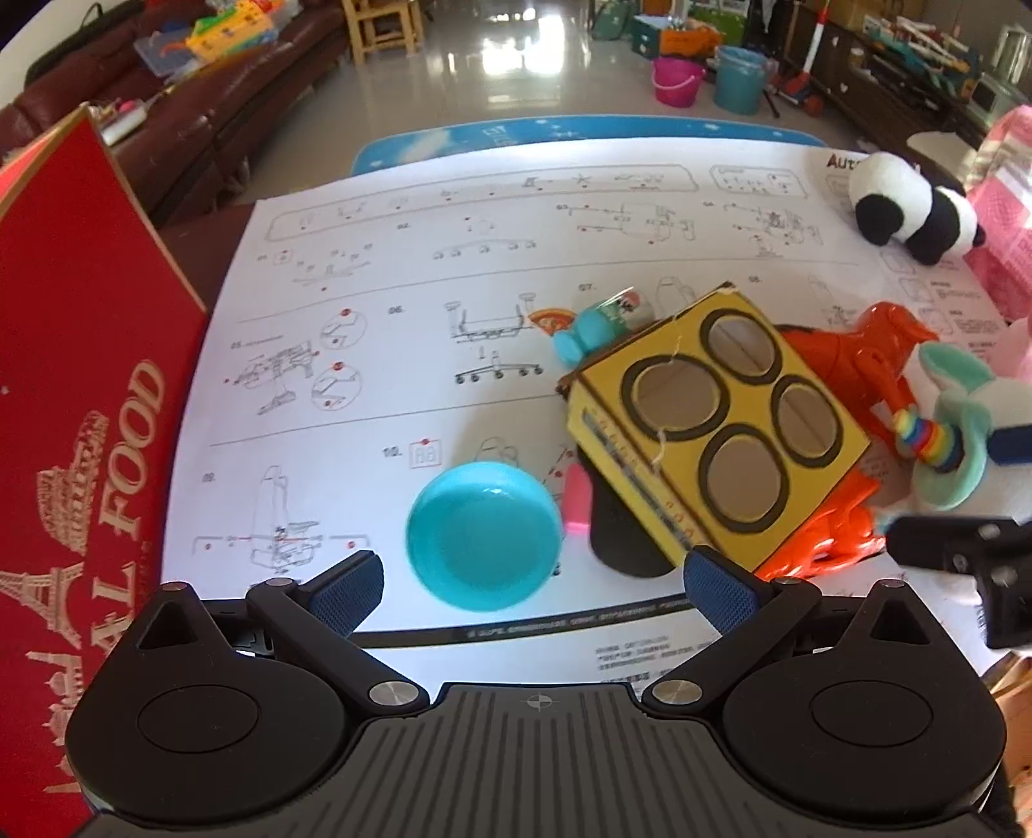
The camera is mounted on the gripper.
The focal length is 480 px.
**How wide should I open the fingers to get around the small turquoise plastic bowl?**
3.0 in.

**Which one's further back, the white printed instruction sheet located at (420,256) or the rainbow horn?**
The white printed instruction sheet.

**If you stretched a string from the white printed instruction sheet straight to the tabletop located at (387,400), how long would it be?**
5.1 in.

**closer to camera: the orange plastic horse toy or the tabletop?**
The orange plastic horse toy.

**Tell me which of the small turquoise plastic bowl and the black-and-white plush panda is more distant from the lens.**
The black-and-white plush panda.

